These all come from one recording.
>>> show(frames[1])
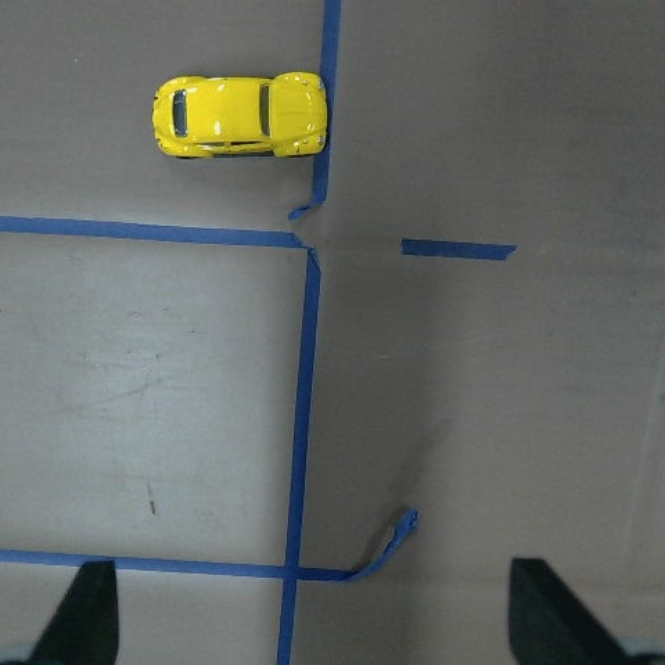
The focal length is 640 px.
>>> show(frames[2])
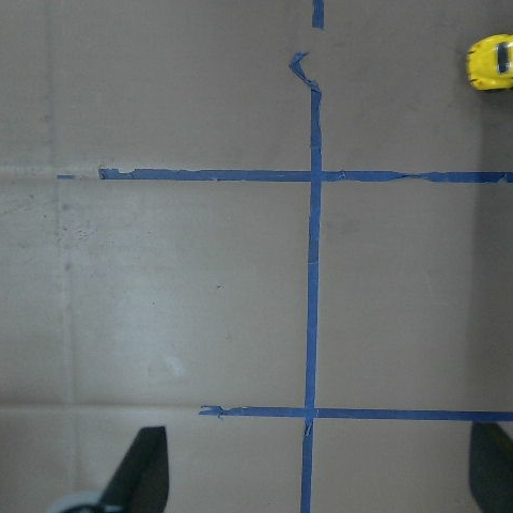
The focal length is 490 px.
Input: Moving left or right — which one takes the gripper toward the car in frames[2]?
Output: right
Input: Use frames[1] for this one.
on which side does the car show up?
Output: left
